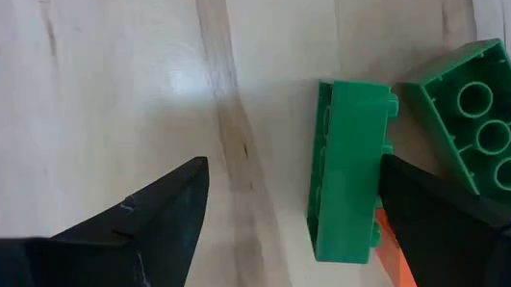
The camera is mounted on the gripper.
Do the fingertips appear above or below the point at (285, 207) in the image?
above
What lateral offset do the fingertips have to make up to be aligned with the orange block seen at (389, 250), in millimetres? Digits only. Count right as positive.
36
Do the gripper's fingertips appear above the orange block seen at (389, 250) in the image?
yes
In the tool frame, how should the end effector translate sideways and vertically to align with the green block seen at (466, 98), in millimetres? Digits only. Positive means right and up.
(62, 22)
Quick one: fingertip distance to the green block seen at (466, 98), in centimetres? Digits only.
6.8
